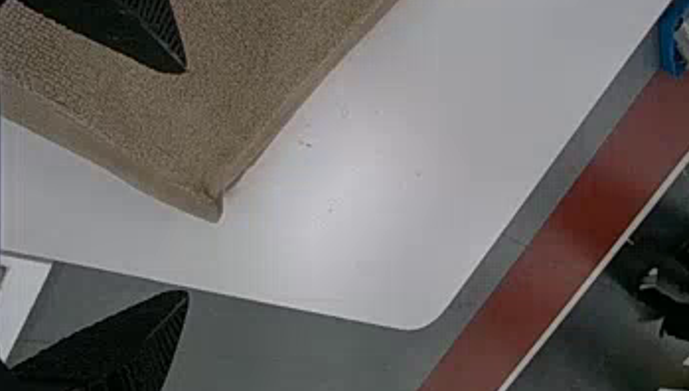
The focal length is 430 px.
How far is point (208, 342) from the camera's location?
1439 mm

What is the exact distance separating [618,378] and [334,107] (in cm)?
482.0

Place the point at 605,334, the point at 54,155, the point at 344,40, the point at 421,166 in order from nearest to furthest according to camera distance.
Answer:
the point at 54,155, the point at 344,40, the point at 421,166, the point at 605,334

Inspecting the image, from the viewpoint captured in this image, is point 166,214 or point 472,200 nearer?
point 166,214

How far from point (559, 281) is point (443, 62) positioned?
8.187 ft

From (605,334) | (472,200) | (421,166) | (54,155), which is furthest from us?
(605,334)

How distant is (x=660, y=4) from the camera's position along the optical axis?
40.5 cm

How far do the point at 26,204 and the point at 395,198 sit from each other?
258mm

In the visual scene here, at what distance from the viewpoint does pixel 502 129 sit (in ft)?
1.29

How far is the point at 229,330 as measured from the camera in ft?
4.78

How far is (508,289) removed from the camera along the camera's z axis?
2218mm

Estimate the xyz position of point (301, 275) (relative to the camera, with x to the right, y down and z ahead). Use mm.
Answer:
(-36, 67, 366)

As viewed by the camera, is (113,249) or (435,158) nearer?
(113,249)

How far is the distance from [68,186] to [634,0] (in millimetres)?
490

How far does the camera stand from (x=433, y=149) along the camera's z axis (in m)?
0.37

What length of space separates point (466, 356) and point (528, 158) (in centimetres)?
218.7

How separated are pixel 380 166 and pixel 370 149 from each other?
0.02 metres

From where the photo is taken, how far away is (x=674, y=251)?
3076 millimetres

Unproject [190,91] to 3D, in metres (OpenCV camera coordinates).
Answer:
(-0.087, -0.059, 0.244)

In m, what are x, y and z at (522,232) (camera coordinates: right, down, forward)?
(0.844, 0.173, 2.013)

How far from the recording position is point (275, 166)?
12.03 inches

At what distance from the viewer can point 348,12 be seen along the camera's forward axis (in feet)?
0.88

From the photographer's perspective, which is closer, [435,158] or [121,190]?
[121,190]
